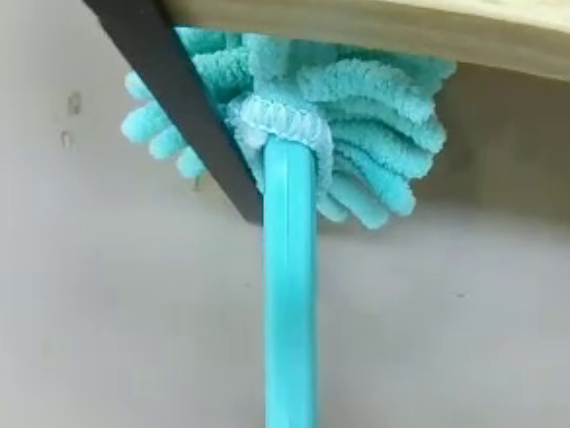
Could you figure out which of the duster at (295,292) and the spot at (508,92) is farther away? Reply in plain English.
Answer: As for the duster at (295,292) and the spot at (508,92), the farther away is the spot at (508,92).
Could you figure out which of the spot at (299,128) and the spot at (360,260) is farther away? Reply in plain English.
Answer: As for the spot at (299,128) and the spot at (360,260), the farther away is the spot at (360,260).
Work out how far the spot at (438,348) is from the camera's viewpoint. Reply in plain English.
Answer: The spot at (438,348) is at a depth of 23.0 cm.
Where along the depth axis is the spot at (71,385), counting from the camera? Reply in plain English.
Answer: From the lens, the spot at (71,385) is about 23.9 cm away.
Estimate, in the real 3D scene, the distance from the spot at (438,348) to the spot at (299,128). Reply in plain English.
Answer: The 3D distance between the spot at (438,348) and the spot at (299,128) comes to 12.8 cm.
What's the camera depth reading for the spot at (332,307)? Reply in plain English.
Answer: The range from the camera to the spot at (332,307) is 23.6 cm.
